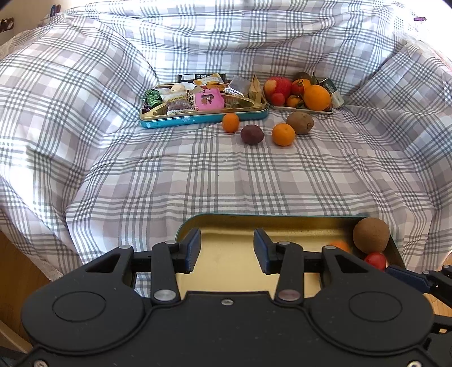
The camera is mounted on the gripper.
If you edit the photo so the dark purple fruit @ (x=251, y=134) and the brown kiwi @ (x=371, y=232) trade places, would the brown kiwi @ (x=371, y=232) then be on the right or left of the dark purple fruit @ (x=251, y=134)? Left
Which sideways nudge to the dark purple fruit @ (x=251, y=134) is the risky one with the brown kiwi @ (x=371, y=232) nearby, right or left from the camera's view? Right
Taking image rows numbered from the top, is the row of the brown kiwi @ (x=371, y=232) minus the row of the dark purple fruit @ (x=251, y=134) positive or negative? Positive
